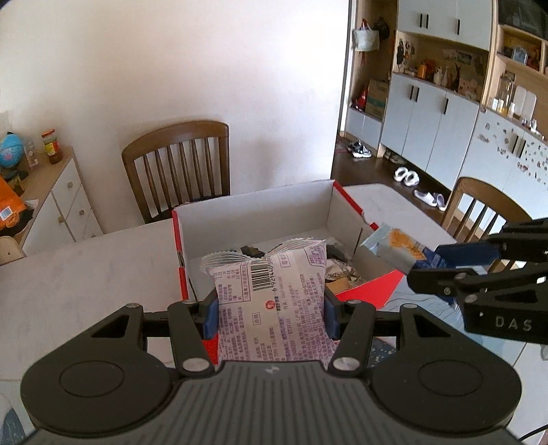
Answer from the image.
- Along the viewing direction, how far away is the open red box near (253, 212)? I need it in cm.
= 42.2
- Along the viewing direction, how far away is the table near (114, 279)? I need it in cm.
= 38.5
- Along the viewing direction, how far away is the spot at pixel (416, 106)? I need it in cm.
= 186.2
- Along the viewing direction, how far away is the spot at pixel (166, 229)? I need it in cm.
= 48.9
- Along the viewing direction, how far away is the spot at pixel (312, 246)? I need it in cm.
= 14.7
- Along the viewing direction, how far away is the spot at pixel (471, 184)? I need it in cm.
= 70.4
